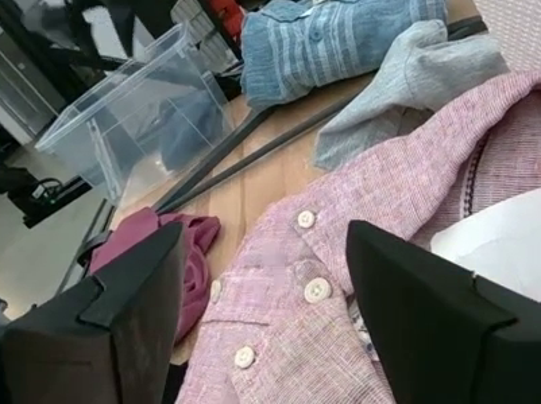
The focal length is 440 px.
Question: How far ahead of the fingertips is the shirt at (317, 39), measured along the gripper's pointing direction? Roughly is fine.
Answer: ~41 centimetres

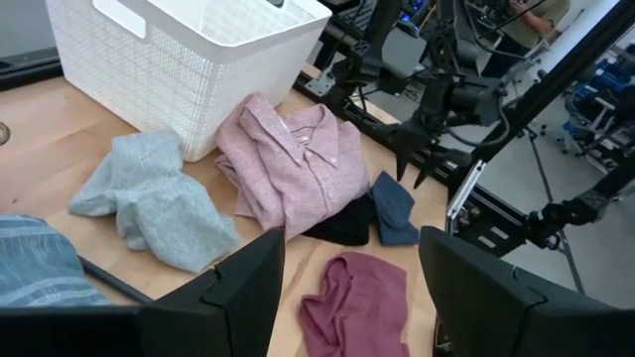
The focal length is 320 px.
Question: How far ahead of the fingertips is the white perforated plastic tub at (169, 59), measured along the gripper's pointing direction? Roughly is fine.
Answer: ~32 centimetres

